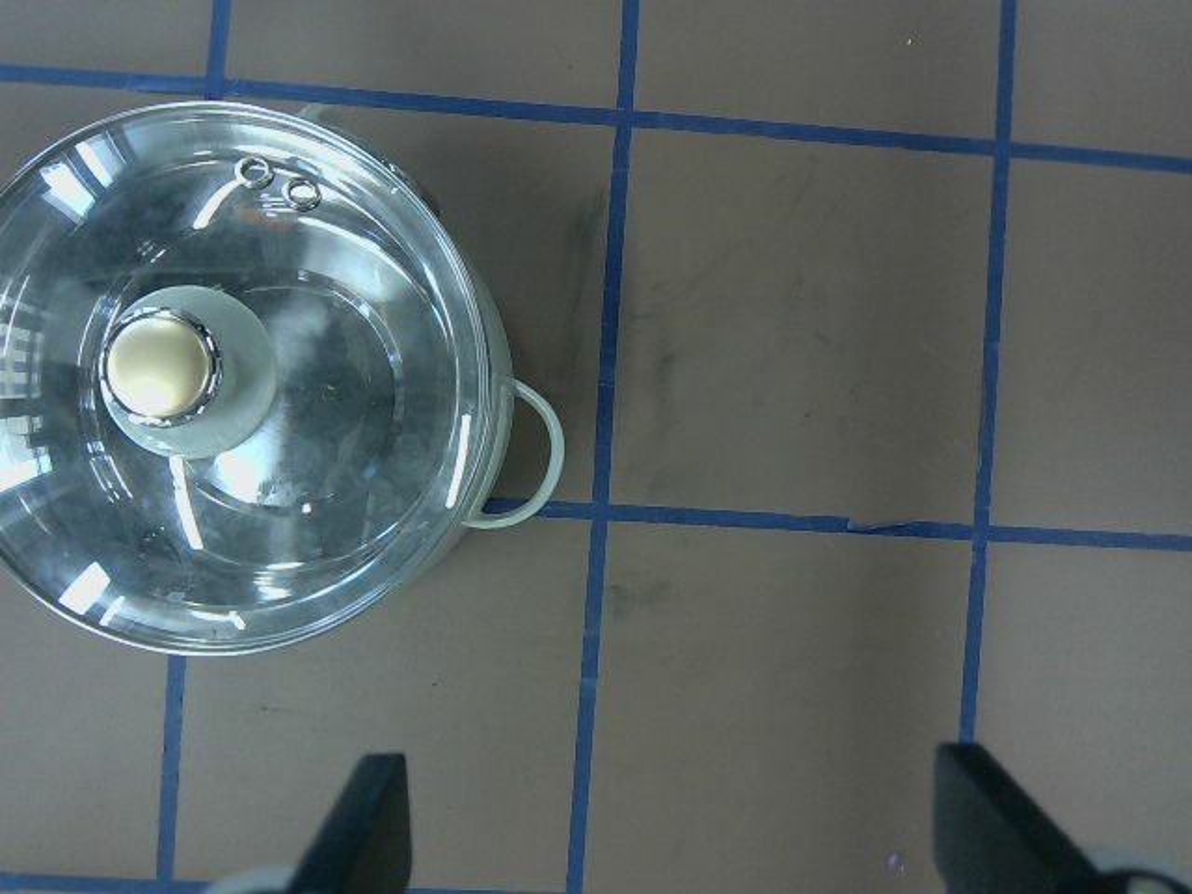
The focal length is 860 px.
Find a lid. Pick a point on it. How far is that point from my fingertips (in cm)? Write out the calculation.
Where the fingertips would meet: at (665, 765), depth ≈ 16.0 cm
Lid: at (250, 429), depth ≈ 35.4 cm
Ahead = object depth - fingertip depth = 35.4 - 16.0 = 19.4 cm
Right of the fingertips ≈ -15.8 cm
Down from the fingertips ≈ -6.5 cm
Total distance = sqrt(ahead^2 + right^2 + down^2) = sqrt(19.4^2 + (-15.8)^2 + (-6.5)^2) = 25.9 cm
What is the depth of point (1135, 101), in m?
0.537
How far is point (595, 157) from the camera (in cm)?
51.8
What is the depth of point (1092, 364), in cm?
53.8
